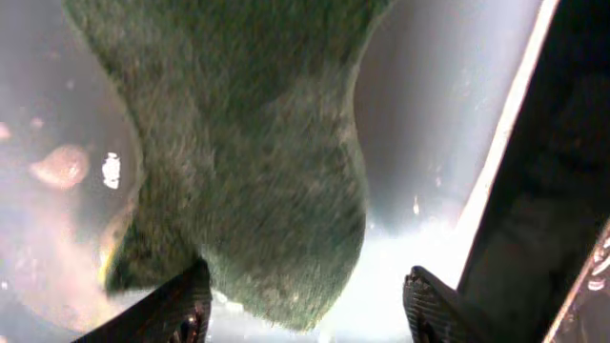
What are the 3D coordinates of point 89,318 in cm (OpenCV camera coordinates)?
(-7.5, 5.1, 10.6)

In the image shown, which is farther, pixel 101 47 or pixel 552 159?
pixel 552 159

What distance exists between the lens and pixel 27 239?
0.304 feet

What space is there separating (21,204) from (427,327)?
11.9cm

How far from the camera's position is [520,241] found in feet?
0.318

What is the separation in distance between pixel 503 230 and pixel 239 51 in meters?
0.098

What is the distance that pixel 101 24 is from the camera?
0.067 meters

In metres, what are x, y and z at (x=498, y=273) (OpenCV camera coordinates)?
(0.064, 0.034, 0.103)

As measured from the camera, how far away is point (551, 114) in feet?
0.293

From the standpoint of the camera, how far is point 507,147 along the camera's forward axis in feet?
0.331

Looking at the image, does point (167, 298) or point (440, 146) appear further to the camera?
point (440, 146)

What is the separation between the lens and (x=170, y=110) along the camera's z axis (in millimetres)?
75

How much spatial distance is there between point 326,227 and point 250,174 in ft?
0.084

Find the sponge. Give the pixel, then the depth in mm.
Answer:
[247, 143], 78 mm

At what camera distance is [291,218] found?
86 mm

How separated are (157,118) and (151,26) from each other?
0.068 feet

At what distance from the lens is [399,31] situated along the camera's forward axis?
86 mm
